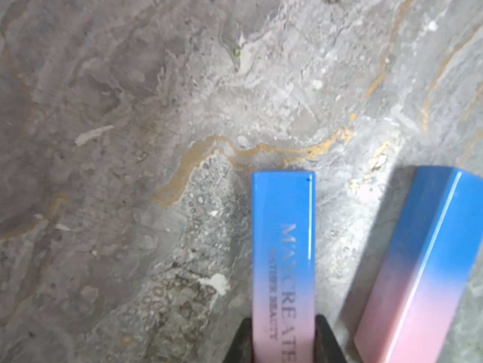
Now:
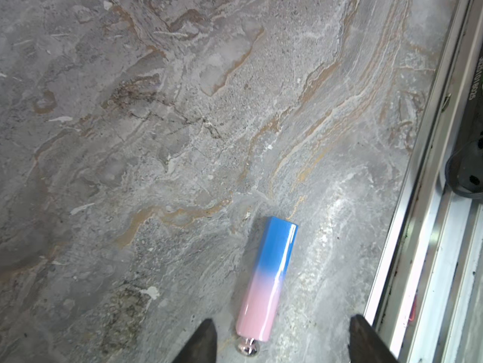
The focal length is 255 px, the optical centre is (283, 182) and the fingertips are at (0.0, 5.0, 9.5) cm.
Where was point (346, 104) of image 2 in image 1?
out of view
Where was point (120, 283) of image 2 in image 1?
[167, 266]
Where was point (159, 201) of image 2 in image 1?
[225, 128]
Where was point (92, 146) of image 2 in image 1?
[100, 12]
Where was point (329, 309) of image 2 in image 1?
out of view
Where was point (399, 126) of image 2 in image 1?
out of view
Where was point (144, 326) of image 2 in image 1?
[207, 334]
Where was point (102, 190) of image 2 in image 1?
[126, 103]
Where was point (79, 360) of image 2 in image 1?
out of view
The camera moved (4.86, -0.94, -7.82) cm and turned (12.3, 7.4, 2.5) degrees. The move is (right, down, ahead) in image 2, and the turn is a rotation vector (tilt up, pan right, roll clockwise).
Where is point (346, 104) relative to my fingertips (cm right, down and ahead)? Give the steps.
Same point in image 1: out of view, so can't triangulate
Depth by eye ≈ 20.3 cm
Right of the camera ≈ 5.0 cm
Down from the camera ≈ -5.8 cm
From the fingertips = (right, down, depth) − fingertips = (5.0, -5.8, 20.3) − (0.0, 5.0, 9.5) = (5.0, -10.8, 10.8) cm
Is that point where the fingertips would close? no
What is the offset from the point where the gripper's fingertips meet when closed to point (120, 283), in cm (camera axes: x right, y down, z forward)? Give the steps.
Same point in image 1: (167, 266)
Lens distortion: small
Corrected for the turn = (167, 266) rotated by (-12.3, -7.4, -2.5) degrees = (114, 349)
Disparity in y = 349 − 283 = 66 px
Pixels from centre = 349 − 182 = 167 px
Depth = (focal length × move down − pixels from centre × move ahead) / disparity = (255 × (-0.94) − 167 × (-7.82)) / 66 = (-239.7 − (-1305.94)) / 66 = 1066.24 / 66 = 16.2 cm
Right of the camera ≈ -10.3 cm
Down from the camera ≈ 6.0 cm
From the fingertips = (right, down, depth) − fingertips = (-10.3, 6.0, 16.2) − (0.0, 5.0, 9.5) = (-10.3, 1.0, 6.7) cm
Is that point where the fingertips would close? no
